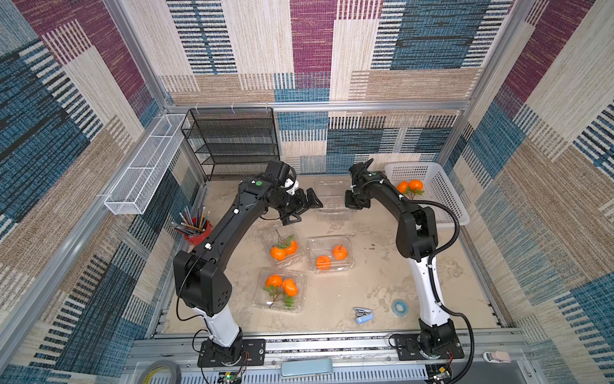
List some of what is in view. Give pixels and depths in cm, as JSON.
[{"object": "blue tape roll", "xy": [399, 308], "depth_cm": 83.0}, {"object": "orange in middle container", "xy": [323, 262], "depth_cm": 88.8}]
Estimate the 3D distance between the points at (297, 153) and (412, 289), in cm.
75.8
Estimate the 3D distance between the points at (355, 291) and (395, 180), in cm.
58.3
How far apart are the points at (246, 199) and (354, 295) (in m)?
0.55
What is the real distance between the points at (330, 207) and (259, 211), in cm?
57.2
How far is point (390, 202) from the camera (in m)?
0.70
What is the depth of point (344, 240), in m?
0.93
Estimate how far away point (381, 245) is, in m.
0.98
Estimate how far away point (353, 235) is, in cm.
101.3
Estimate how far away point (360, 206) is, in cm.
94.3
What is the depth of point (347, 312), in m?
0.82
